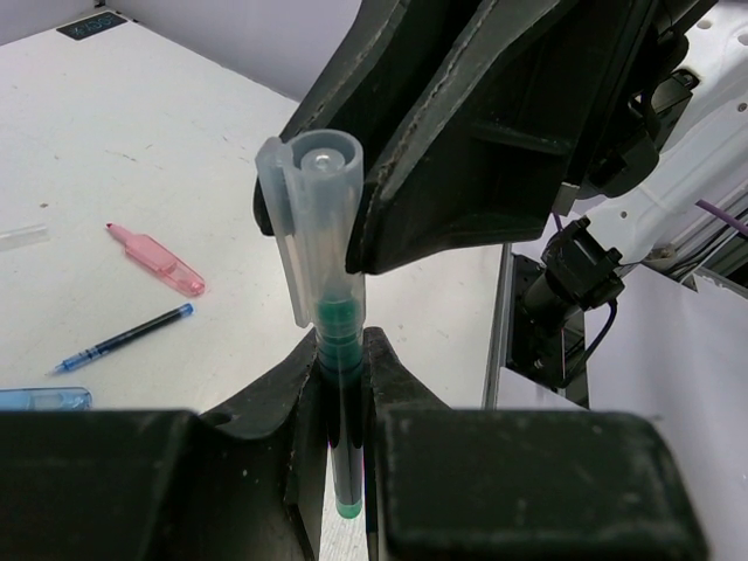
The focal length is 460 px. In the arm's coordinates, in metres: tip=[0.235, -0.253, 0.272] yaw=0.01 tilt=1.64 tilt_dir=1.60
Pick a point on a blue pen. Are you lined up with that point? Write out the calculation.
Blue pen: at (89, 355)
Spot straight below the gripper: (348, 336)
Error right in the image: about -0.147 m
Error up in the image: about 0.117 m (as if seen from straight overhead; perspective puts the point's pixel below the landing spot)
Image right, in the arm's axes = (cos(yaw), sin(yaw)) = (cos(0.01), sin(0.01)) = (1.000, 0.010)
Image up, in the arm's axes = (-sin(yaw), cos(yaw)) = (-0.010, 1.000)
Move = error right * image right + error up * image up = -0.147 * (1.000, 0.010) + 0.117 * (-0.010, 1.000) = (-0.148, 0.116) m
New position = tip + move = (0.235, -0.253) + (-0.148, 0.116) = (0.087, -0.137) m
Distance to move = sqrt((-0.148)^2 + 0.116^2) = 0.188 m
Lined up (within 0.02 m)? 0.188 >= 0.02, so no
